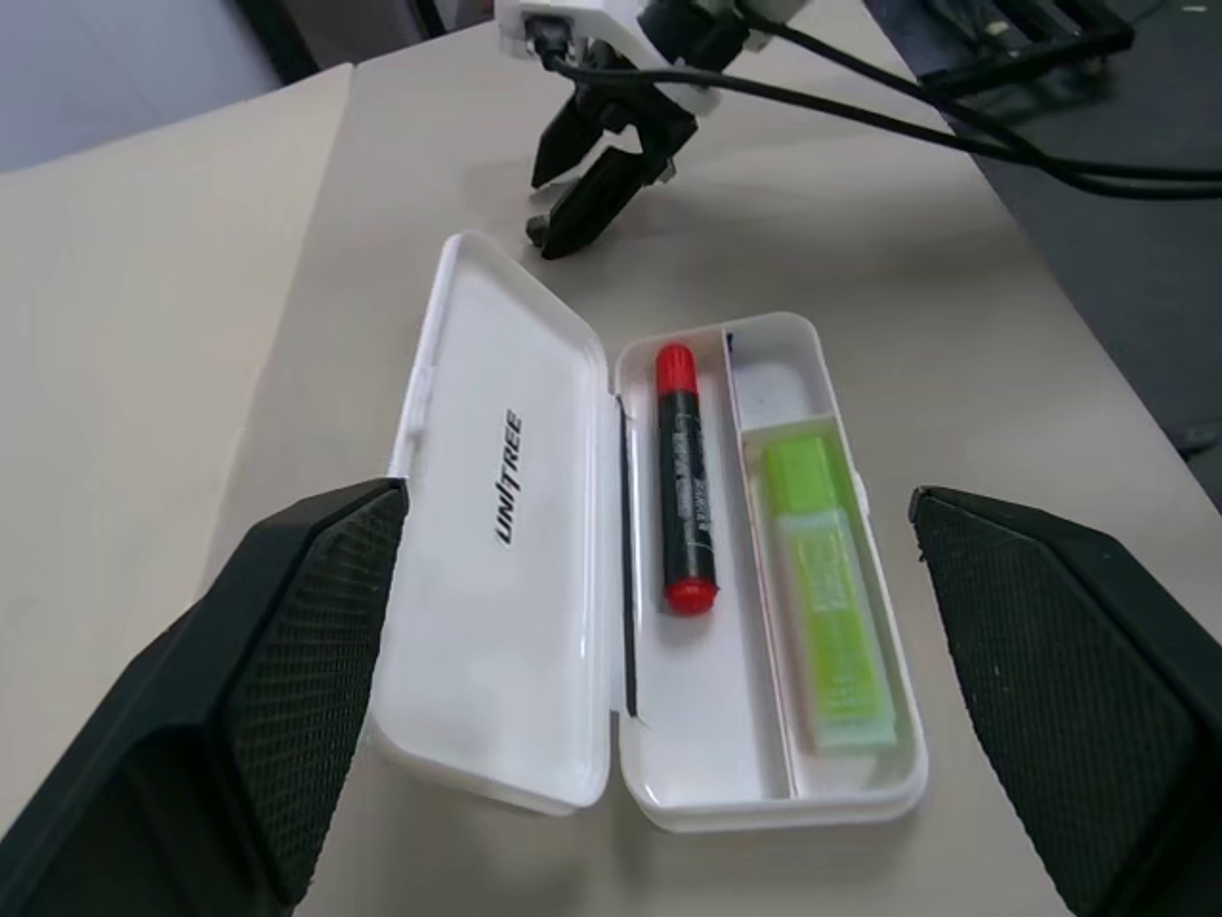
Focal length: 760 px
If this photo were printed as a transparency, would the green highlighter located at 846,696 appear on the left or right when viewed face-down?
left

Would you need to add to the green highlighter located at 846,696's x-coordinate to reach the centre's x?
no

